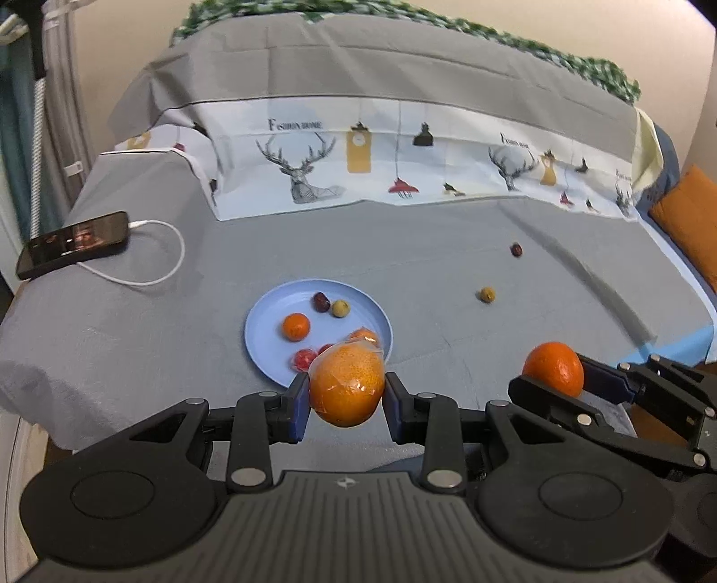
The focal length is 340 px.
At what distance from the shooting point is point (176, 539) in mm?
39

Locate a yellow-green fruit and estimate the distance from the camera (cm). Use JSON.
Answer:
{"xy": [340, 309], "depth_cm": 48.1}

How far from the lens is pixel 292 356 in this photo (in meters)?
0.429

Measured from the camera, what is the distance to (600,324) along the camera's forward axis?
0.531 meters

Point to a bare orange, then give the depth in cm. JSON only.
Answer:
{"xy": [553, 368], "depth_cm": 14.5}

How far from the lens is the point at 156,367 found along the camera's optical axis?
0.956ft

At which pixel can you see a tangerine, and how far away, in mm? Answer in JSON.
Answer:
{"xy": [295, 327], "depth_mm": 435}

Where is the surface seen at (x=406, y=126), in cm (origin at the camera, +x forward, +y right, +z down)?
(73.8, 14.1, -42.7)

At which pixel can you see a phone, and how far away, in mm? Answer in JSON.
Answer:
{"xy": [74, 243], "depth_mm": 290}

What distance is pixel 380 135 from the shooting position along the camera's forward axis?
2.443 feet

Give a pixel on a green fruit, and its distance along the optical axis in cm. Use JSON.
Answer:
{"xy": [485, 294], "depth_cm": 54.6}

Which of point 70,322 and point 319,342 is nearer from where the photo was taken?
point 70,322

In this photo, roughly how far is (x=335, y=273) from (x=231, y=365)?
246mm

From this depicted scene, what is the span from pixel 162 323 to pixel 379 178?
63.3 centimetres

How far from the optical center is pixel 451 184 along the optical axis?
0.823 meters

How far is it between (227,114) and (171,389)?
23.95 inches

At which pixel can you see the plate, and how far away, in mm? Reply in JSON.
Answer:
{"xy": [268, 332], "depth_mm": 449}

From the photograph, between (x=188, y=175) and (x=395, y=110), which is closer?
(x=188, y=175)

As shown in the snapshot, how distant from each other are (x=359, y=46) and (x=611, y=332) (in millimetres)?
838

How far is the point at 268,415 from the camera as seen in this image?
0.097 m

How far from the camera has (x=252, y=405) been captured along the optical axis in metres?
0.094

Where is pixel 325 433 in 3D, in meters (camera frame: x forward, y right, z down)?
(0.367, -0.027, 0.158)

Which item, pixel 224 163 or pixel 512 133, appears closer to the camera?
pixel 224 163
